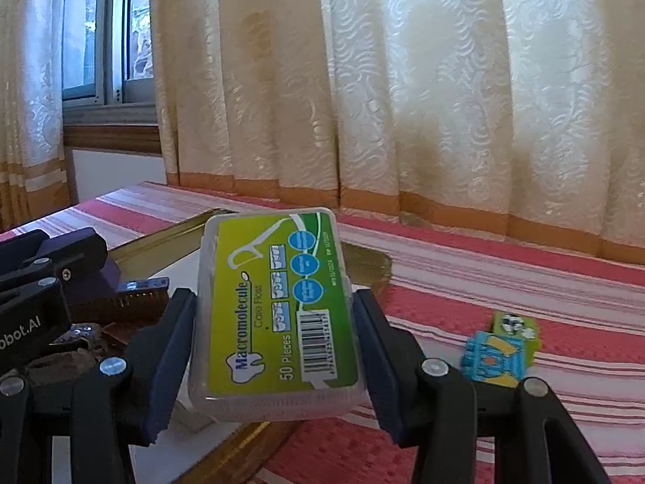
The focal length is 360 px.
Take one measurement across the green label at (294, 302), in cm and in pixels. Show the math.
True span ≈ 4.3 cm
Edges: (212, 307), (346, 299)
Apparent span = √((346 - 212)² + (307 - 299)²) = 134 px
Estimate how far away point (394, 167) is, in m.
0.468
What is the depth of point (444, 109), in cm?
41.1
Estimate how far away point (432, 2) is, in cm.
37.5
